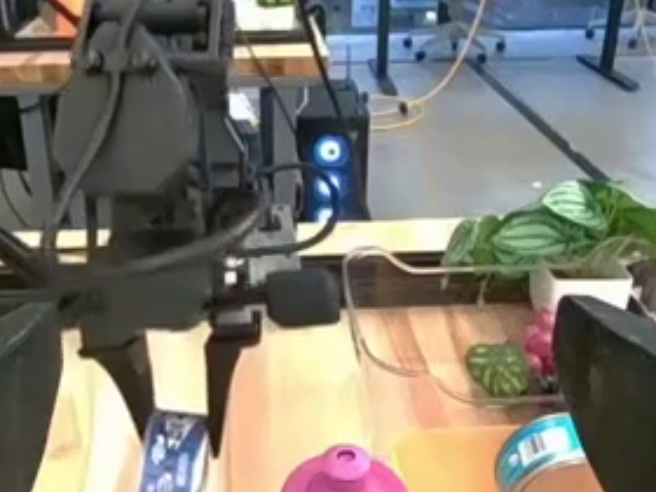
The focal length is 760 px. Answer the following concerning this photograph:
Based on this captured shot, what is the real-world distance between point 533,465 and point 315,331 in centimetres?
27.9

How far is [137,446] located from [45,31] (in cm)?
154.7

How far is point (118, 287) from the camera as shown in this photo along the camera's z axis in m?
0.35

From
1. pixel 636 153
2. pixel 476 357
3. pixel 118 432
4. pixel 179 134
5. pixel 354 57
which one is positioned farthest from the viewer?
pixel 354 57

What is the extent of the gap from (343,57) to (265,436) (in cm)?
410.0

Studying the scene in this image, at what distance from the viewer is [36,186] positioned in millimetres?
1761

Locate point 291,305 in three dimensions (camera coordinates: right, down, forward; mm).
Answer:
(-20, 31, 402)

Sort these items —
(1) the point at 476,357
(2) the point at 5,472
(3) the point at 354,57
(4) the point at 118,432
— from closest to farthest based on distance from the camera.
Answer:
1. (2) the point at 5,472
2. (4) the point at 118,432
3. (1) the point at 476,357
4. (3) the point at 354,57

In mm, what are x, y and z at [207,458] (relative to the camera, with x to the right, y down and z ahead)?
(-68, 117, 423)

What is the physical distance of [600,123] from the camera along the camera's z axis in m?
3.91

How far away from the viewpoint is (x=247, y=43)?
159.4cm

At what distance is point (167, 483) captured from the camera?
1.319ft

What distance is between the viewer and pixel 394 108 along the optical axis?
3.98 metres

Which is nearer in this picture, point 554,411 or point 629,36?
point 554,411

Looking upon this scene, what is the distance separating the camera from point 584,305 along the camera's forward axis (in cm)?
10.6

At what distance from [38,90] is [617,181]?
2.47 meters

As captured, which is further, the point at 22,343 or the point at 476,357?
the point at 476,357

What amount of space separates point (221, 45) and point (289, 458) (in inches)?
11.83

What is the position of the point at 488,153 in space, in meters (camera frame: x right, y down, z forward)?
(0.707, -0.420, 3.498)

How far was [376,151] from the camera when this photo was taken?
3.52 m

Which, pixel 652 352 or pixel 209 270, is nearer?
pixel 652 352

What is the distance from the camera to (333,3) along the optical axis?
4365mm

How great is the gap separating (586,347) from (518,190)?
310.8cm
